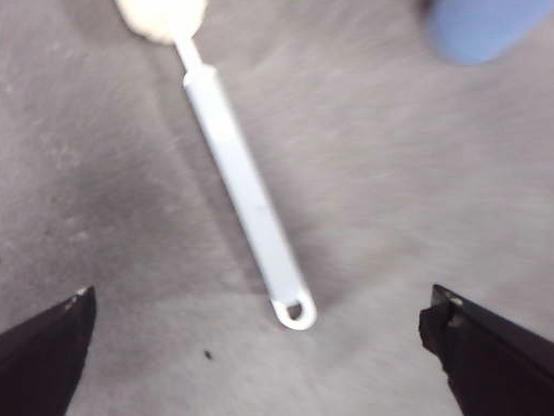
Camera distance of the surface at column 4, row 11 (mm)? Leave out the unit. 322
Need to know the nearer one: the surface at column 369, row 98 or the cup brush at column 234, row 177. cup brush at column 234, row 177
From this vantage point, how far off is the table at column 39, row 159 (mm)? Leave out the unit. 287
What's the distance to the surface at column 407, row 336 from the camera position (mm)? Leave out the unit. 282
What is the distance between the cup brush at column 234, row 177 and the table at column 39, row 159, measured point to point (mm)? Leave out the unit. 115
How far is the surface at column 373, row 121 from me, looking through this camera (mm)? Leave out the unit. 335
